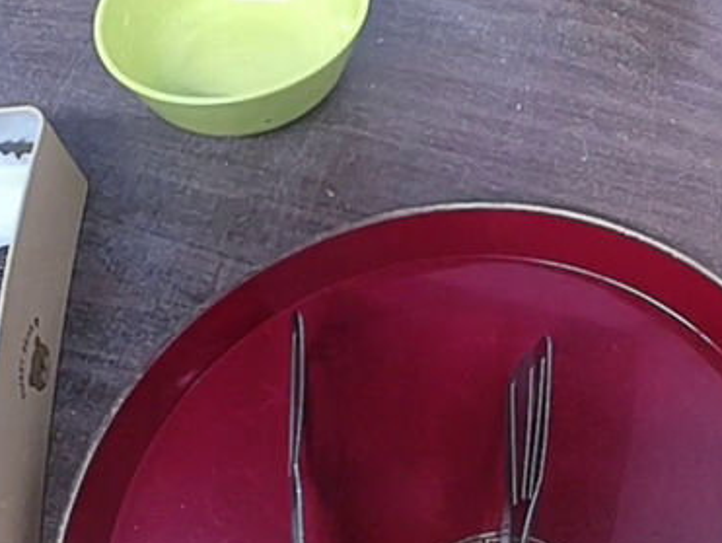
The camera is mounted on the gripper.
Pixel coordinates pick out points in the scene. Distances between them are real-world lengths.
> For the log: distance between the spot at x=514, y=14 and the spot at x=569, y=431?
20.6 cm
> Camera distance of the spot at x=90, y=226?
26.4 cm
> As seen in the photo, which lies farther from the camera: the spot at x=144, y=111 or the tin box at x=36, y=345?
The spot at x=144, y=111
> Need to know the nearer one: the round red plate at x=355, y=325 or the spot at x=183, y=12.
The round red plate at x=355, y=325
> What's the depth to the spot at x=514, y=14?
31.3 cm
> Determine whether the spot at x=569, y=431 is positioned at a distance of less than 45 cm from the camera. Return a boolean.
True
